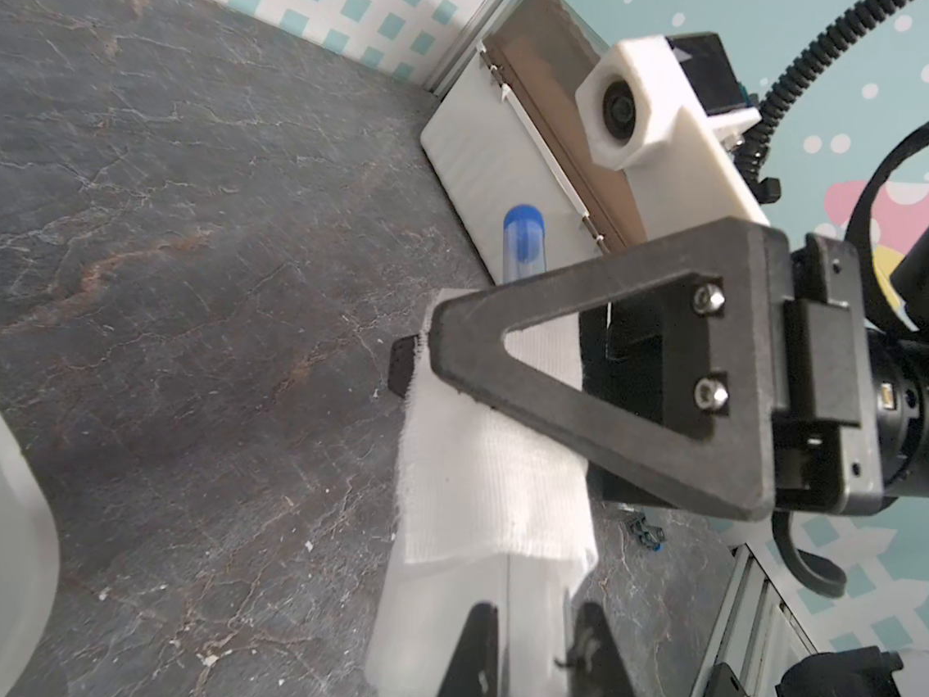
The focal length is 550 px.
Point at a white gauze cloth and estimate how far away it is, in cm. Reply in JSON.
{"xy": [492, 487], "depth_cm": 10.8}
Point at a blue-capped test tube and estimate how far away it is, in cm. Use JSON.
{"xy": [525, 221], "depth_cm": 15.4}
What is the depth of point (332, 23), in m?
0.650
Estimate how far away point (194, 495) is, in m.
0.256
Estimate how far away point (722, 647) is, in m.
0.503
